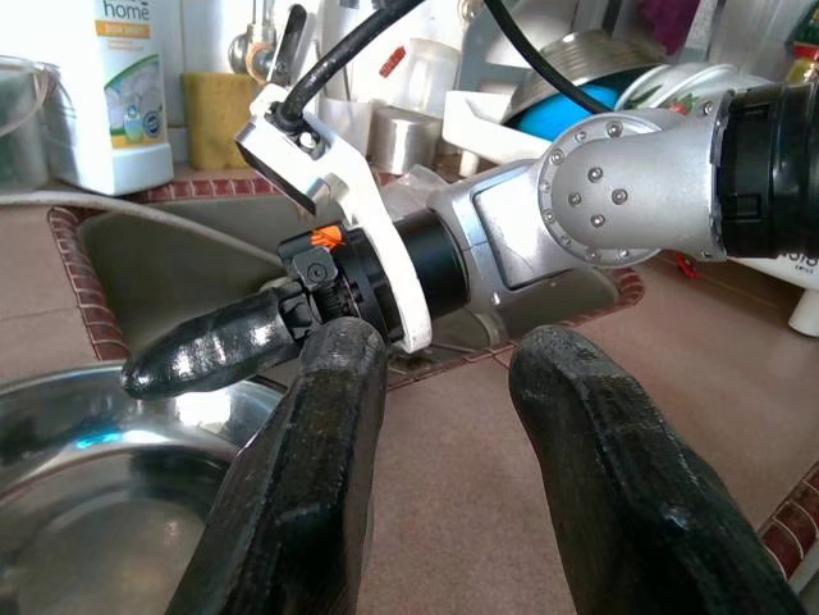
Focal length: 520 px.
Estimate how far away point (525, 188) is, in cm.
20.8
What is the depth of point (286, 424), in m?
0.07
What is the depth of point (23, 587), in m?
0.16
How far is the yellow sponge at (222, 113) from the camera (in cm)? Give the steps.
Physical size: about 8.9 cm
Endpoints: (220, 73), (226, 168)
Apparent size = sqrt((226 - 220)^2 + (168 - 73)^2) = 95 px
Depth = focal length * physical size / apparent size = 520 * 8.9 / 95 = 48.7 cm
